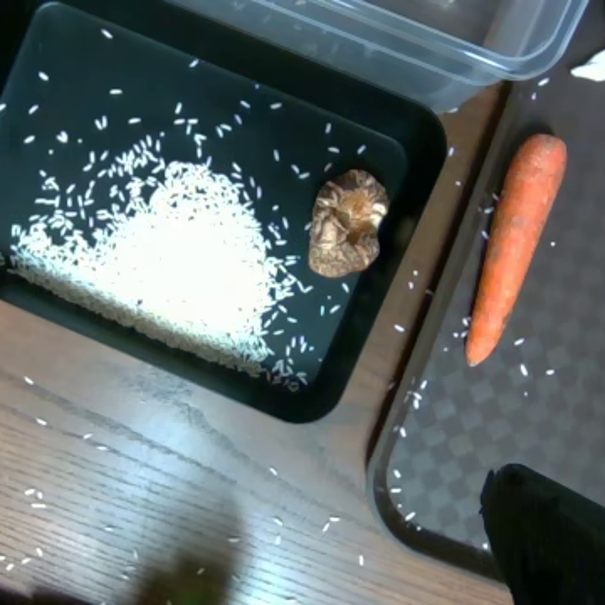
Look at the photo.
How far is the orange carrot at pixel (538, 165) in front of your fingers, counting only the direction they point?
Answer:
It's 23.2 centimetres.
how far left-right is the orange carrot relative to the hand
Answer:
Estimate: 17.2 centimetres to the right.
In the wrist camera, up or down from the end effector centerline, how far is the orange carrot?
Answer:
The orange carrot is 0.9 centimetres up.
